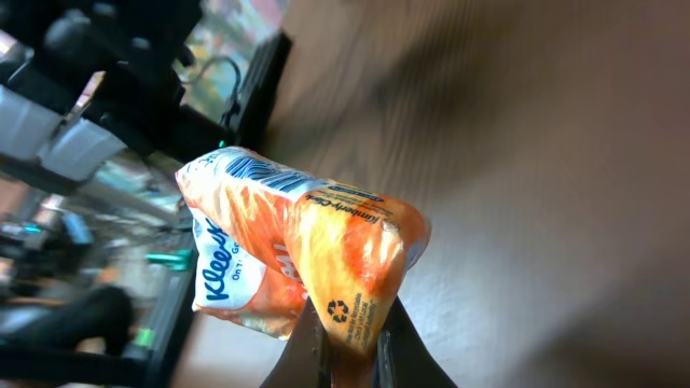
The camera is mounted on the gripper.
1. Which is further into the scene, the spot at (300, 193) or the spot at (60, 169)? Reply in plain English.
Ranking the spot at (300, 193) and the spot at (60, 169) by depth, the farther comes out as the spot at (60, 169).
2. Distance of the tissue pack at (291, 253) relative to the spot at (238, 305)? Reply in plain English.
The actual distance between the spot at (238, 305) and the tissue pack at (291, 253) is close to 0.042 m.
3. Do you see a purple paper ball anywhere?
No
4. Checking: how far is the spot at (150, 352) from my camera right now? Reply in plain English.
Along the camera's viewing axis, the spot at (150, 352) is 0.346 m out.
